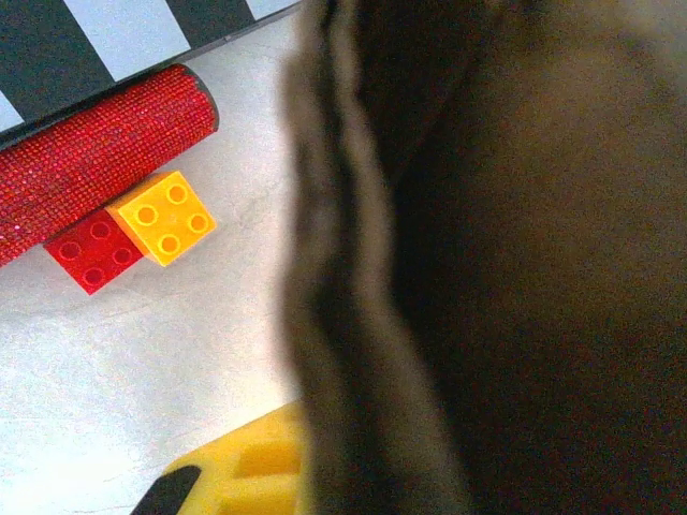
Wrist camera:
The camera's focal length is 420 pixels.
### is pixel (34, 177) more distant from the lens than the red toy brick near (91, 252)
no

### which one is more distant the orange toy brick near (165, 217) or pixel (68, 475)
pixel (68, 475)

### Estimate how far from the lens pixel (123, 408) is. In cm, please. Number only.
24.3

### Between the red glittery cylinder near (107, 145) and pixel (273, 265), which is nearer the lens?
red glittery cylinder near (107, 145)

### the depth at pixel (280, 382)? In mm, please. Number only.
306

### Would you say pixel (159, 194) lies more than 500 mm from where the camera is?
no

